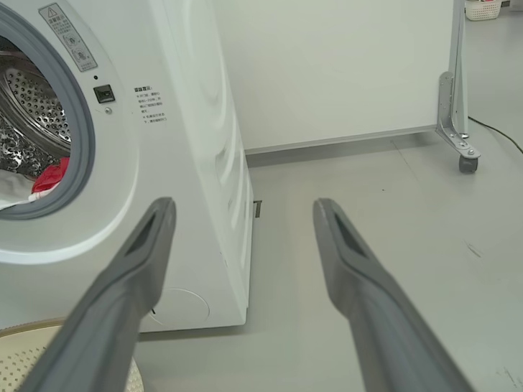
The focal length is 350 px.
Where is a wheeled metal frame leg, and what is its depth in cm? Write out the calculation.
Location: (468, 161)
Opposite edges: (439, 85), (468, 172)
Span in the image = √((468 − 439)² + (172 − 85)²) = 92 px
Physical span ≈ 25.3 cm
Distance from the camera = focal length × physical span ÷ span in the image = 350 × 25.3 ÷ 92 = 96.2 cm
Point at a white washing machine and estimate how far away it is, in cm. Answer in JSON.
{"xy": [11, 31], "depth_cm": 38.4}
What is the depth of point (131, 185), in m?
0.510
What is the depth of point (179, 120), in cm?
44.1
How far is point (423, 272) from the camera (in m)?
0.683
